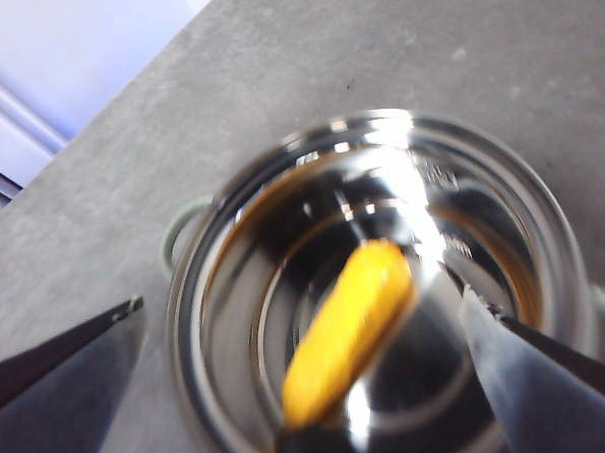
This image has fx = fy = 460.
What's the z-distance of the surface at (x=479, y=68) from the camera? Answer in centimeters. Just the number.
47.0
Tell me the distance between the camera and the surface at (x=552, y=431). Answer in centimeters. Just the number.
9.5
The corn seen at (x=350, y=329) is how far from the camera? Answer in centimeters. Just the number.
29.8
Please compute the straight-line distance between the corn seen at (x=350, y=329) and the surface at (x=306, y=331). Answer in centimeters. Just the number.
5.6
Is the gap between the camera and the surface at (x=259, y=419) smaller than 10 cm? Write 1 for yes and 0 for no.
0
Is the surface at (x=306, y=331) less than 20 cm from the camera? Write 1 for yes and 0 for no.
0
